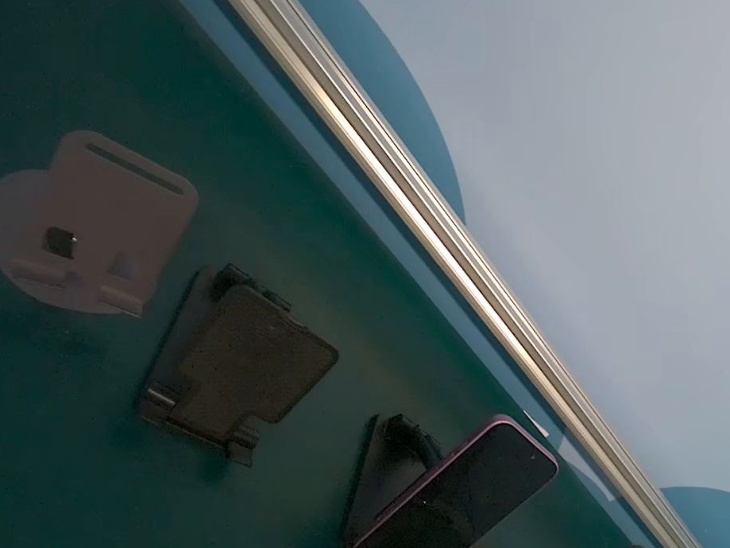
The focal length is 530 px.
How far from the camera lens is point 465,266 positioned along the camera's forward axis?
1.626 feet

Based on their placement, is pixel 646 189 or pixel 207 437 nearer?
pixel 207 437

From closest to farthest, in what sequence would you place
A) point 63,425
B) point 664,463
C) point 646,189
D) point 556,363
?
1. point 63,425
2. point 646,189
3. point 556,363
4. point 664,463

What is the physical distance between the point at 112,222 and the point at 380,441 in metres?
0.23

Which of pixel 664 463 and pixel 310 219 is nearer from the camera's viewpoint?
pixel 310 219

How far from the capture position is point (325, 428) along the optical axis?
1.370 ft

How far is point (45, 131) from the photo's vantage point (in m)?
0.40

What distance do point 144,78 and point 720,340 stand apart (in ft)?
1.72

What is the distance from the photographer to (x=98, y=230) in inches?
12.52

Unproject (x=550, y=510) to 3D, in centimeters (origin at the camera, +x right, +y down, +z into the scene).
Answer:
(20.8, 24.9, 54.7)

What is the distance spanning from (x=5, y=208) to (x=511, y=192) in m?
0.35

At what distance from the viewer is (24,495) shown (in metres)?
0.30

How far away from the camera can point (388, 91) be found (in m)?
0.49

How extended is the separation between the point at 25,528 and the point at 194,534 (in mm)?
78

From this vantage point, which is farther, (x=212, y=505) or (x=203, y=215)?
(x=203, y=215)

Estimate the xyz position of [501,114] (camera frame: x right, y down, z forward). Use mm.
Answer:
(116, -120, 460)

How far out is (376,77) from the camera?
49.4cm

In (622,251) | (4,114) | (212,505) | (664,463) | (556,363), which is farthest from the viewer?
(664,463)

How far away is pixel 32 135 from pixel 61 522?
0.21 metres

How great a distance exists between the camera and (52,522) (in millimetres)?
296

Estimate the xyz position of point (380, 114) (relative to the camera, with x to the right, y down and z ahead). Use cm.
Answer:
(1.9, -11.3, 47.1)

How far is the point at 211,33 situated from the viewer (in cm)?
53.0

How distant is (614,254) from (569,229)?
0.155 ft
